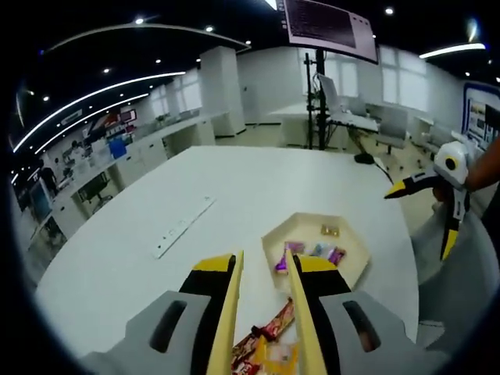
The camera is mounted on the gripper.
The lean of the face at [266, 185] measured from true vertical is 90°.
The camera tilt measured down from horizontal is 32°.
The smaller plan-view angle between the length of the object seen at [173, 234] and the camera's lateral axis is 61°.
